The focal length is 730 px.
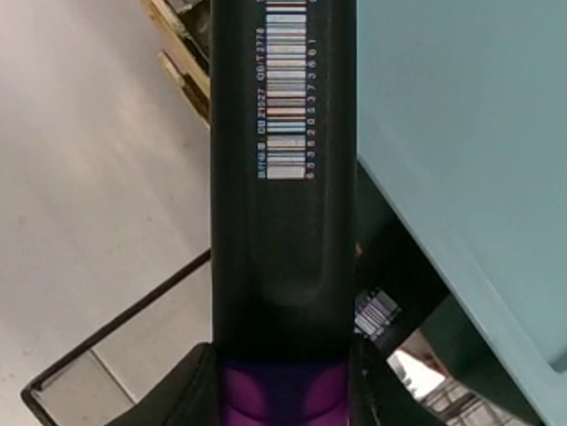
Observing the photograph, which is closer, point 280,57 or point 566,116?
point 280,57

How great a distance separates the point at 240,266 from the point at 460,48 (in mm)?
66

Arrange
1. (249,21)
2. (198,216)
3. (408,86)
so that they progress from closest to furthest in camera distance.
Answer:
(249,21), (408,86), (198,216)

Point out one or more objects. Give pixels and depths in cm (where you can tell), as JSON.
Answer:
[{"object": "dark marker", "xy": [282, 183], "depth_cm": 12.4}, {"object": "pulled-out clear drawer", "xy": [138, 350]}]

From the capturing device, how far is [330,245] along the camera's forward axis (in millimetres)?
127

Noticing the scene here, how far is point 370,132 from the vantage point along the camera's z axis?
14.7cm

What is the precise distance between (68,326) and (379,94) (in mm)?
181

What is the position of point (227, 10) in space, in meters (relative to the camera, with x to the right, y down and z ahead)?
(-0.009, -0.033, 0.119)

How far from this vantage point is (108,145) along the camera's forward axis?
28.4cm

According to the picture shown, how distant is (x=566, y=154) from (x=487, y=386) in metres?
0.071

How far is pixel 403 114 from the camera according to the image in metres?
0.148

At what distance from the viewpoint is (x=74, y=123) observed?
28.3cm

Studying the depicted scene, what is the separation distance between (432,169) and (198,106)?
0.361 feet

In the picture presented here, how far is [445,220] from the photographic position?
148 mm

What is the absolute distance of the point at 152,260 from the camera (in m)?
0.285

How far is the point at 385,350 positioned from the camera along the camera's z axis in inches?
7.90

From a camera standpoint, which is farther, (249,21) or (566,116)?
(566,116)

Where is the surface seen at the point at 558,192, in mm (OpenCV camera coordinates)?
(59, -4, 152)
